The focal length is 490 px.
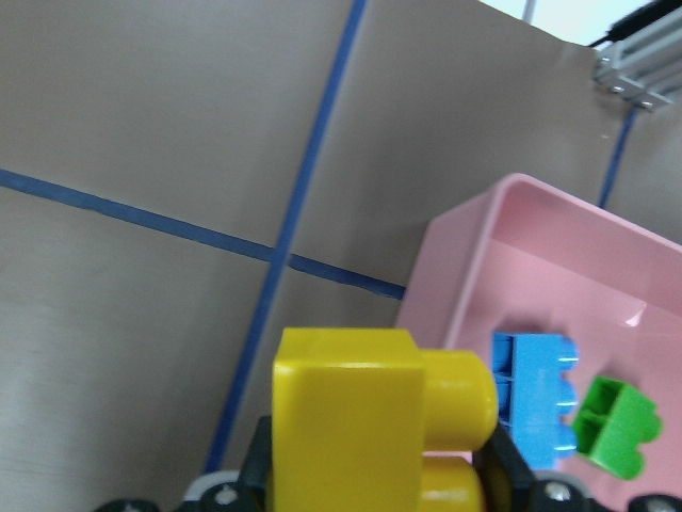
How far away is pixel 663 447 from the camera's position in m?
0.419

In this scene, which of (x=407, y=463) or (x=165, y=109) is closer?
(x=407, y=463)

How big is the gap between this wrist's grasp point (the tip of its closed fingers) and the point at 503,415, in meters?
0.219

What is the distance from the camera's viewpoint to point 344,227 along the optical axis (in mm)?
351

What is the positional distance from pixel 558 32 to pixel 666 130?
5.18 inches

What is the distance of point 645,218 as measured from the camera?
422 millimetres

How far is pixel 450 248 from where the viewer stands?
0.984 feet

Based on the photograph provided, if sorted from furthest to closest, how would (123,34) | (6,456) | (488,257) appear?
1. (488,257)
2. (123,34)
3. (6,456)

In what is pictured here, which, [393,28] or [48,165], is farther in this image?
[393,28]

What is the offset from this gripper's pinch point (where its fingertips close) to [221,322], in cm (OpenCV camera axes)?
(-9.4, -1.5, 16.7)

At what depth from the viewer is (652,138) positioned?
16.77 inches

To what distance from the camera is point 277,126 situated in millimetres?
341

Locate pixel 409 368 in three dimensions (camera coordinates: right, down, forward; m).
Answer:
(0.017, 0.028, 0.128)

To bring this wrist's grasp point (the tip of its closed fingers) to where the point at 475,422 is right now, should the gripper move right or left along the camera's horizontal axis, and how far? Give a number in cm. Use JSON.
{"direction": "right", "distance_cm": 2.4}

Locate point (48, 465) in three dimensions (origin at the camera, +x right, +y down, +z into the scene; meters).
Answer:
(-0.178, 0.125, 0.297)

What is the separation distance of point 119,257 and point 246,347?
0.099 metres

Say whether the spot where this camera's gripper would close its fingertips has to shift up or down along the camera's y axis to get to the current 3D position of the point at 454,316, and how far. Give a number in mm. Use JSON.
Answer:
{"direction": "up", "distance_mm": 28}

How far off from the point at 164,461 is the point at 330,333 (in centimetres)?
22.5

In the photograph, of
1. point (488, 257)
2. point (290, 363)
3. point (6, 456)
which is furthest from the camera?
point (488, 257)

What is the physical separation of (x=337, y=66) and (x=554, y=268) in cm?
22.9

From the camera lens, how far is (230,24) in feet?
1.103

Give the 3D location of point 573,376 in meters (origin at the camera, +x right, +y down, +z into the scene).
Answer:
(0.184, 0.094, 0.396)

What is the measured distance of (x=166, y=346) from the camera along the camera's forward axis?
0.318 m

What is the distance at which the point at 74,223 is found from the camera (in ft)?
1.006

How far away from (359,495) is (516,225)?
248 millimetres

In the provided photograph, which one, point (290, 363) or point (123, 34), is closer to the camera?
point (290, 363)

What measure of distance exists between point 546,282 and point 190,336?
0.271 metres
